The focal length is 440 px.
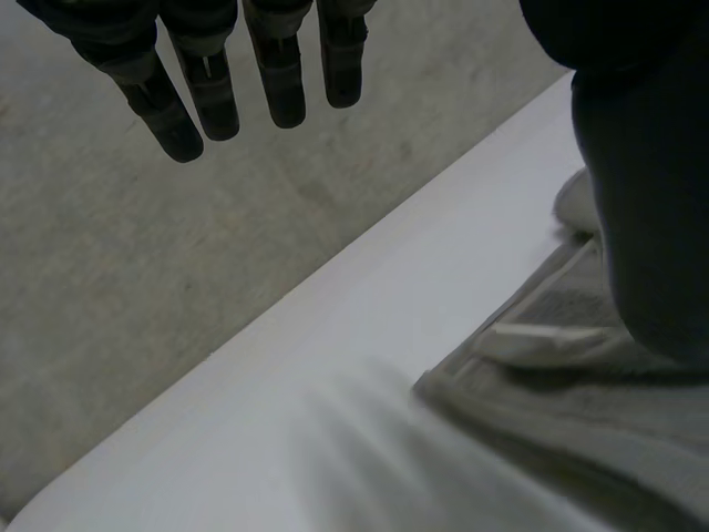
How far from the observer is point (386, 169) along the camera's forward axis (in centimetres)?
74.4

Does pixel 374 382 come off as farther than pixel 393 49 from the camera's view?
No

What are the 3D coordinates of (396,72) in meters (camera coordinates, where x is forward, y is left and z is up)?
(0.734, -0.069, 0.334)

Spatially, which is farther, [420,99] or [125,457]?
[420,99]

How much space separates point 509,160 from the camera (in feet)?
2.052

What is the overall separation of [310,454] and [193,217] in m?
0.430

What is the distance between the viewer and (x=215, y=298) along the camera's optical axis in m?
0.652

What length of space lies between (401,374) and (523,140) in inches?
19.46

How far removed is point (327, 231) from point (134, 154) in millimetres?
299

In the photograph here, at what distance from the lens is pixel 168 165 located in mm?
609

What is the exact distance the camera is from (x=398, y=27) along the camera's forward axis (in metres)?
0.728

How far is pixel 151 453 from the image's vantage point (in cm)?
46.7

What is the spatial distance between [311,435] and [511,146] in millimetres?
545

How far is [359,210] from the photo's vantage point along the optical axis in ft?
2.402

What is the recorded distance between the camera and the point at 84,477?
527mm

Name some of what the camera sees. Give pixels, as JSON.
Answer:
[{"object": "towel", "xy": [553, 389]}]

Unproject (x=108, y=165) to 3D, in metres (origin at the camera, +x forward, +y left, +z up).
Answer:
(0.580, 0.333, 0.140)

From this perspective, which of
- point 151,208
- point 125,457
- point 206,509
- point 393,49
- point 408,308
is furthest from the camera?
point 393,49
